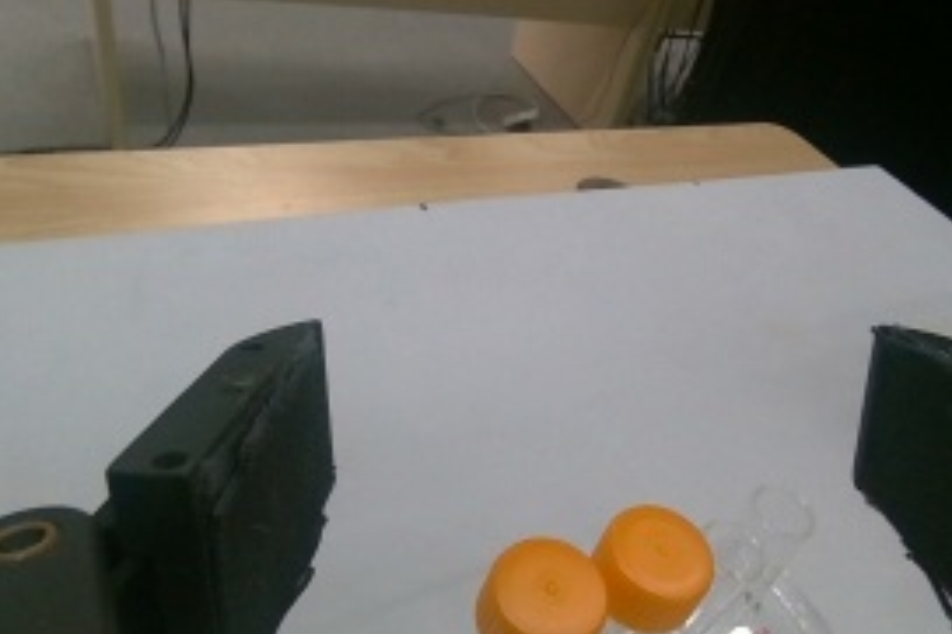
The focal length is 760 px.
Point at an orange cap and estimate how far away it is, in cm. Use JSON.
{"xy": [540, 600], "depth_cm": 12.4}
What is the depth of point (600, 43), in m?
1.941
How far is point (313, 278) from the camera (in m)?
0.353
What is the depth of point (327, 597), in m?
0.244
